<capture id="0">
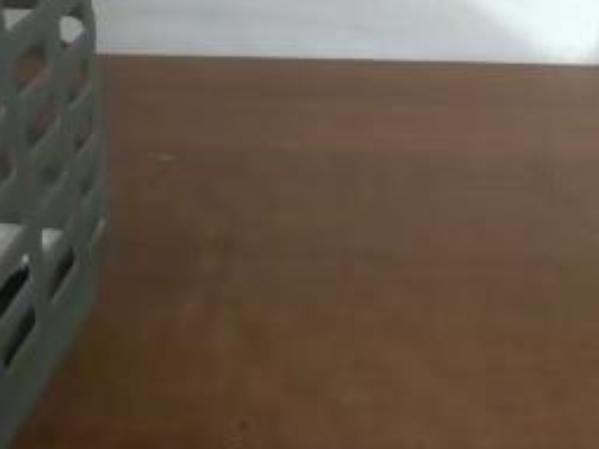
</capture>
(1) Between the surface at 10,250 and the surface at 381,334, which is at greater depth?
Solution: surface at 381,334
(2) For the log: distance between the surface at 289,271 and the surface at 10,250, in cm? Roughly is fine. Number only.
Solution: 16
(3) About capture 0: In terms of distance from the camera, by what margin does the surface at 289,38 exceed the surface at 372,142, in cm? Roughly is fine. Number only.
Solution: 12
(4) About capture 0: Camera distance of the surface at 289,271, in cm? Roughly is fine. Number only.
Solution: 40
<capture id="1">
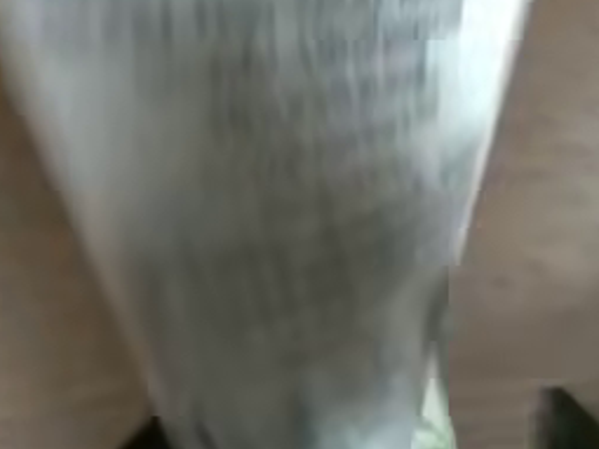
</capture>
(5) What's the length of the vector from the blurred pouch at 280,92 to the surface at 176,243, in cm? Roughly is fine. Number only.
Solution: 2
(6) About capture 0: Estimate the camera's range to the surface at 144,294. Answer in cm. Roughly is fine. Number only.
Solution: 40
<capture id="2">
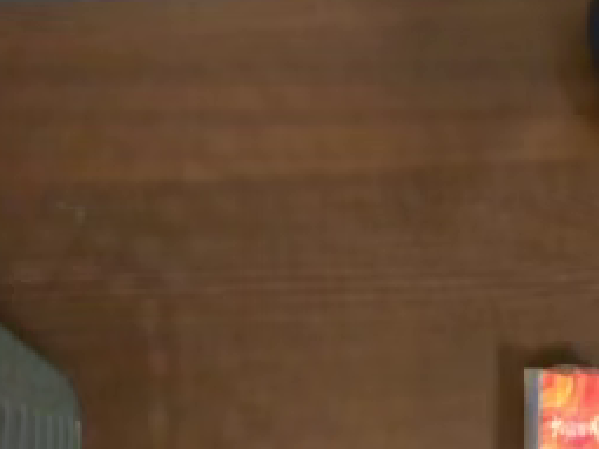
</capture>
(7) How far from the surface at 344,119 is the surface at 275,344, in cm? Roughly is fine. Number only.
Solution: 17
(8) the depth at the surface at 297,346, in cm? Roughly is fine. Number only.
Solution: 51
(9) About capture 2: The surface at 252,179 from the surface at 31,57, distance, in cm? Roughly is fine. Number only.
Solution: 19
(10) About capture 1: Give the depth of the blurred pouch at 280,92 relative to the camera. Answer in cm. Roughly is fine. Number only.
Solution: 8
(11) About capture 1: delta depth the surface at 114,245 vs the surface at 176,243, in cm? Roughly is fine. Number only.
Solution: 3
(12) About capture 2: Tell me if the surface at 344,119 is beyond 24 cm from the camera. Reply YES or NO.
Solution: YES.
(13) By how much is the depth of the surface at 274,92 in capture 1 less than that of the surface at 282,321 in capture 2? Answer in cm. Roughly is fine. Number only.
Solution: 43
